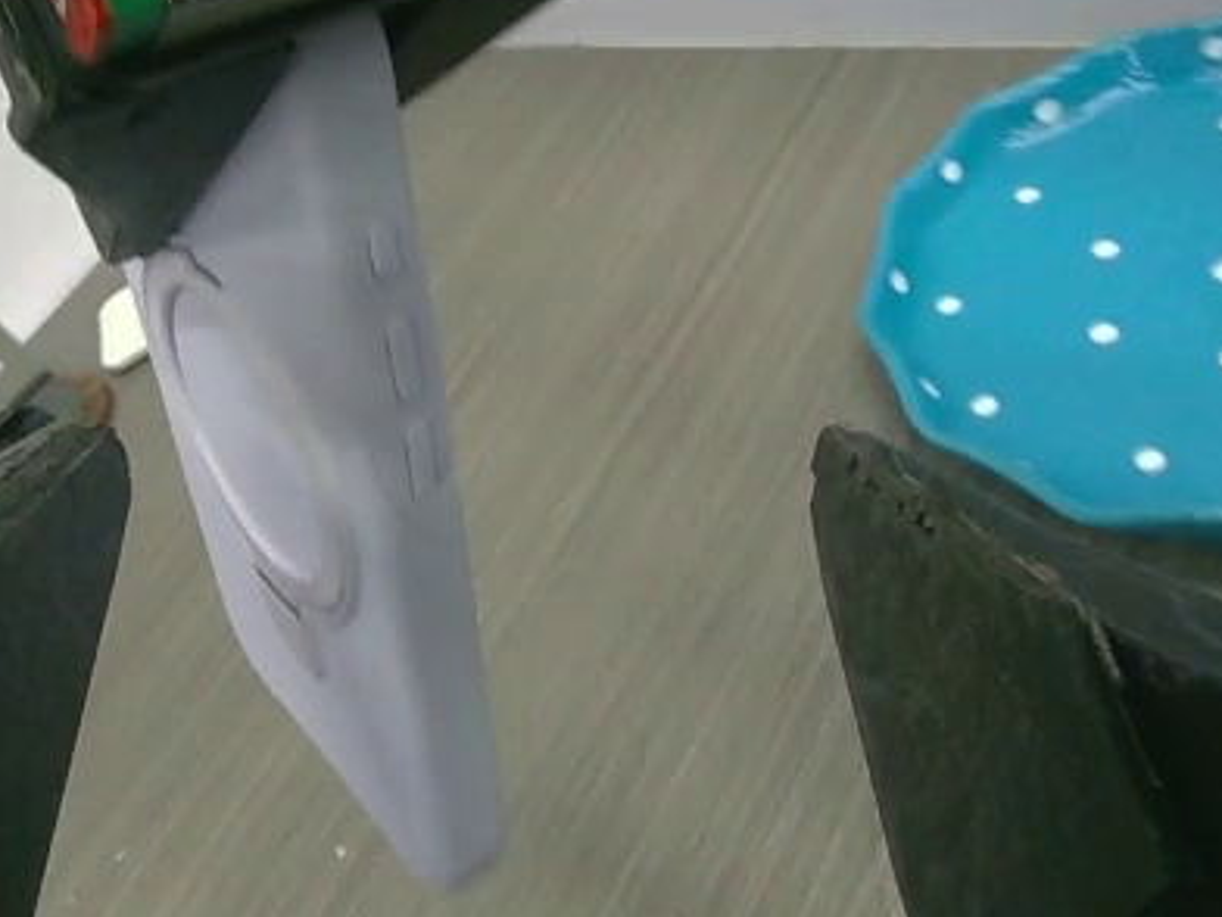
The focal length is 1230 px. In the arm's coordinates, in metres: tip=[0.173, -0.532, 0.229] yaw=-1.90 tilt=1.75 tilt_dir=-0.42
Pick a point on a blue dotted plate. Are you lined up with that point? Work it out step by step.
Blue dotted plate: pixel (1186, 279)
Going straight down, the gripper lands at: (470, 459)
Gap right in the picture ≈ 0.133 m
Gap up in the picture ≈ 0.173 m
Picture right, in the arm's axes = (cos(yaw), sin(yaw)) = (cos(-1.90), sin(-1.90)) = (-0.323, -0.946)
Picture up, in the arm's axes = (-sin(yaw), cos(yaw)) = (0.946, -0.323)
Move = gap right × picture right + gap up × picture up = 0.133 × (-0.323, -0.946) + 0.173 × (0.946, -0.323) = (0.121, -0.182) m
Target = tip + move = (0.173, -0.532) + (0.121, -0.182) = (0.294, -0.714) m
Distance to move = √(0.121² + (-0.182)²) = 0.219 m
Lined up (within 0.02 m)? 0.219 ≥ 0.02, so no
